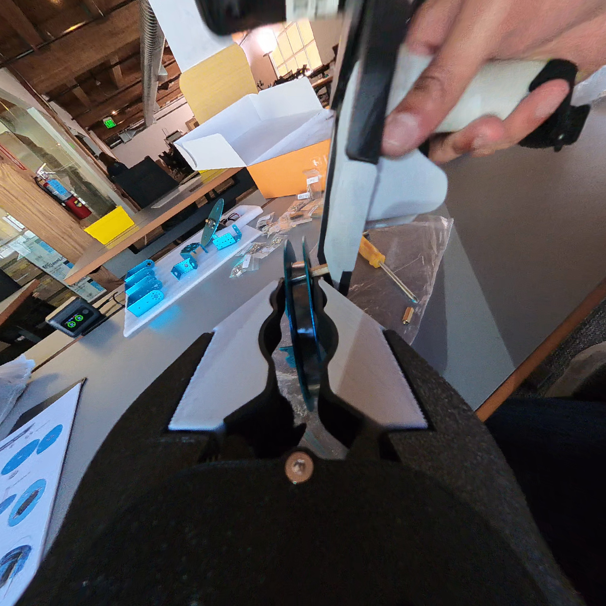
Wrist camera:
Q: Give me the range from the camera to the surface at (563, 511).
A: 20.1 centimetres.
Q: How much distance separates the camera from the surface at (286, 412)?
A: 21.1 centimetres.
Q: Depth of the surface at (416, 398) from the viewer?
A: 7.0 centimetres.
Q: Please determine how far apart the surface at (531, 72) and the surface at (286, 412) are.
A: 25.3 centimetres.
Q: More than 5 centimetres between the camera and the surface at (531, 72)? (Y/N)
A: Y.
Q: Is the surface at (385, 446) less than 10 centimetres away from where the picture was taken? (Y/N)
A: Y.
